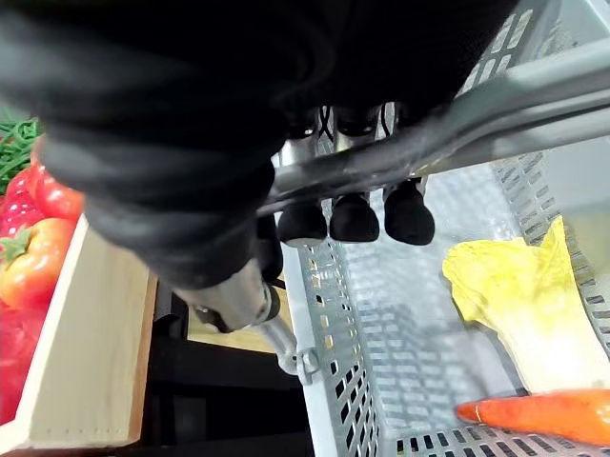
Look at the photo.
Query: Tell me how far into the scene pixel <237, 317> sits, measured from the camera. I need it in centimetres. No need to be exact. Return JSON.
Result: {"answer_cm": 9}
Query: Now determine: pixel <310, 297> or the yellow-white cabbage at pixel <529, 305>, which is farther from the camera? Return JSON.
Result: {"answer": "yellow-white cabbage at pixel <529, 305>"}
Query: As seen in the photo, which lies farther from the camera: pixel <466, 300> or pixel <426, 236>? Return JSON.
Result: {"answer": "pixel <466, 300>"}
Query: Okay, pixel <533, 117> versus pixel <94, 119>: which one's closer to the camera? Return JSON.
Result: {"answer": "pixel <94, 119>"}
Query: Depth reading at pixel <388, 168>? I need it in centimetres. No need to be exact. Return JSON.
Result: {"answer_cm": 9}
